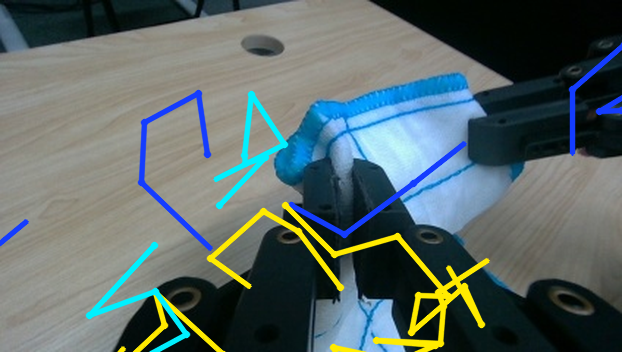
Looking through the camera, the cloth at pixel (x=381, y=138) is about 110 millimeters away.
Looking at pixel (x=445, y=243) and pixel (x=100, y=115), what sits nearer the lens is pixel (x=445, y=243).
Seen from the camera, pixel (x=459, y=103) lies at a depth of 119 millimeters.
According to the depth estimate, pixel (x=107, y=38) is 325 millimeters from the camera.
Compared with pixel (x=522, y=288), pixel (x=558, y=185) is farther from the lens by 78 millimeters.
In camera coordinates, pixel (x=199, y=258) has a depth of 194 millimeters.
